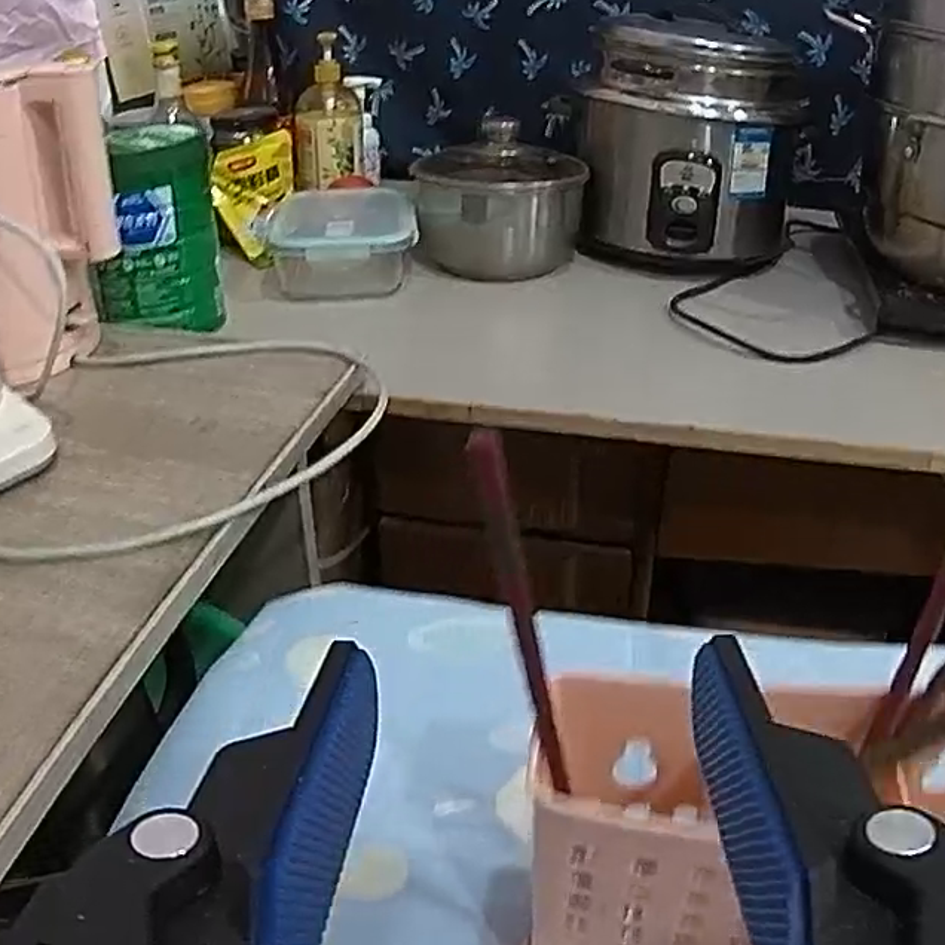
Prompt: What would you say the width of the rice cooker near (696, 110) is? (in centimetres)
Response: 22.7 centimetres

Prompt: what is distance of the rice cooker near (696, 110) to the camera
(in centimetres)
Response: 87.0 centimetres

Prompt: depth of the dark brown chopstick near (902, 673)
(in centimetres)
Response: 28.3 centimetres

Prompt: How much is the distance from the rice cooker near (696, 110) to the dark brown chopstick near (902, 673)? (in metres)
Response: 0.709 metres

